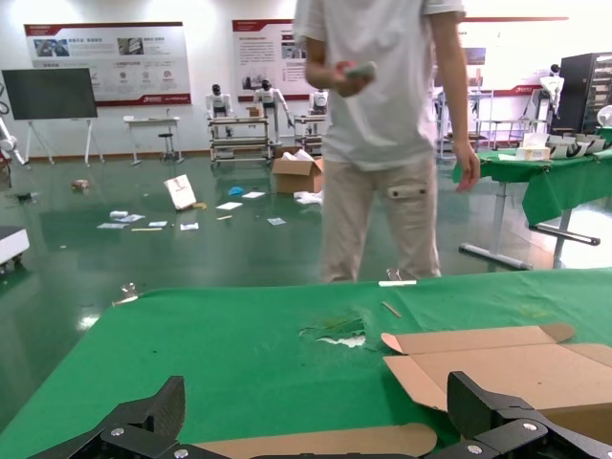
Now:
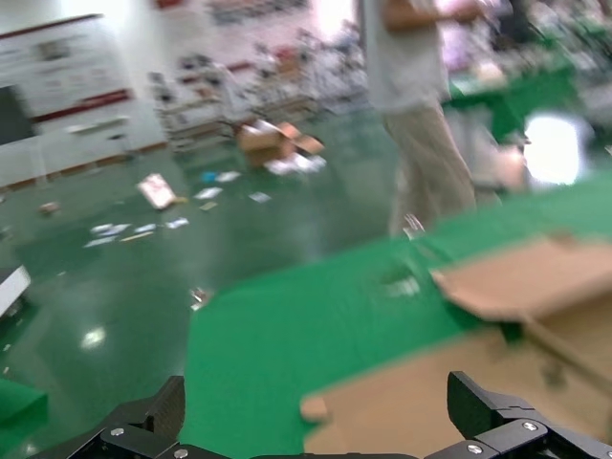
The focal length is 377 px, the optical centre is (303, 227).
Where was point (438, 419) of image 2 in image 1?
out of view
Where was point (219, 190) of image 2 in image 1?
[239, 205]
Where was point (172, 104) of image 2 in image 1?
[222, 117]
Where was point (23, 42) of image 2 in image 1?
[109, 34]
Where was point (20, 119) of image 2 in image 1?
[84, 99]
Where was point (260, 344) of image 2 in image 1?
[152, 360]
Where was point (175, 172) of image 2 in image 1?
[209, 180]
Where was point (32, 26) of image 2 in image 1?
[120, 22]
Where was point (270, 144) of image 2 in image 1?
[301, 173]
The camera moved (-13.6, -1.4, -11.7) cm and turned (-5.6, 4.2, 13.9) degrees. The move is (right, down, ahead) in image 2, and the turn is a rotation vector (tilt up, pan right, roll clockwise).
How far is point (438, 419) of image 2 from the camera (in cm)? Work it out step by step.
Match in image 1: out of view, so can't triangulate
Depth by eye ≈ 43.3 cm
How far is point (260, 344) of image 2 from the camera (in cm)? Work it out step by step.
Match in image 1: (152, 360)
Lens distortion: small
With the camera's turn undone = (152, 360) rotated by (5.6, -4.2, -13.9) degrees = (157, 358)
Disparity in x = 157 - 260 = -103 px
Pixels from centre = 157 - 303 = -146 px
Depth = (focal length × move right - pixels from centre × move ahead) / disparity = (377 × (-13.6) - (-146) × (-11.7)) / (-103) = (-5127.2 - 1708.2) / (-103) = -6835.4 / (-103) = 66.4 cm
